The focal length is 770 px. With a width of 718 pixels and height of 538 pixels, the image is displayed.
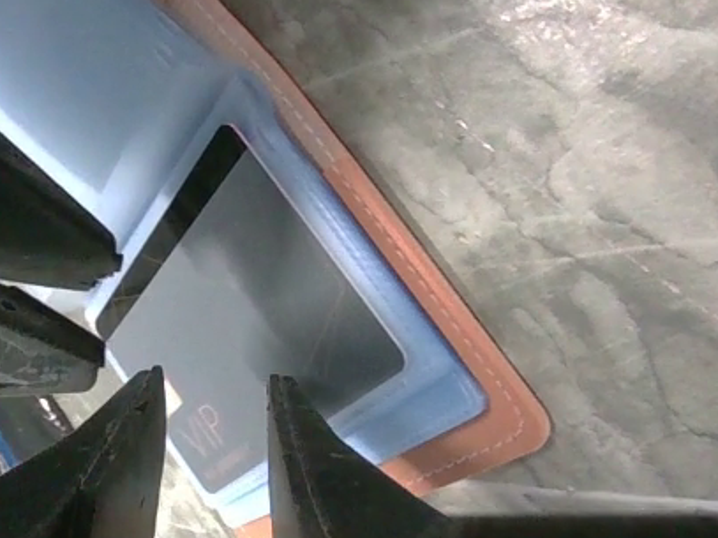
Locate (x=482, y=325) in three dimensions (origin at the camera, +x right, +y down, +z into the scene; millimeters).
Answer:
(20, 9, 131)

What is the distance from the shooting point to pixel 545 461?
5.30 inches

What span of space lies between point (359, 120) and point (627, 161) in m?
0.043

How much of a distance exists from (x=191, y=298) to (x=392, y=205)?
5.4cm

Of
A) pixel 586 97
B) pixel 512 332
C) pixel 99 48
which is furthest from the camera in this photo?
pixel 99 48

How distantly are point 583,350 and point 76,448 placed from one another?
0.076 meters

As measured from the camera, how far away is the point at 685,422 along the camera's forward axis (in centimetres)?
11.7

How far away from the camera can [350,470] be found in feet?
0.307

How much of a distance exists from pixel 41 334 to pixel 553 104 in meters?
0.083

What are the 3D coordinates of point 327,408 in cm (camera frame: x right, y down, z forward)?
(-0.7, 2.7, 15.1)

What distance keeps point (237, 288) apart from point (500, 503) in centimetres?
6.4

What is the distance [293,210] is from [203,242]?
2.5cm

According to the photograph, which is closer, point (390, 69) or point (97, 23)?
point (390, 69)

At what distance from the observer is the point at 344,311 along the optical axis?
14.0 centimetres

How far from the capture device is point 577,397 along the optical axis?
0.126m

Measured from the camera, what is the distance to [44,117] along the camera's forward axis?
6.46 inches

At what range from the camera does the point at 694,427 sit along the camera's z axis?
0.382 feet

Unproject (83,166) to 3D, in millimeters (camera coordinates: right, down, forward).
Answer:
(-61, -23, 164)

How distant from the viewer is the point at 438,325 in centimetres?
13.4

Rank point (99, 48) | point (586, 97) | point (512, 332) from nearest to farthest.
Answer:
point (586, 97) < point (512, 332) < point (99, 48)

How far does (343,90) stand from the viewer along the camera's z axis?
130 mm

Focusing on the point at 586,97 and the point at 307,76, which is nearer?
the point at 586,97

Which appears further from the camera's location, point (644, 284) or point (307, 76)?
point (307, 76)
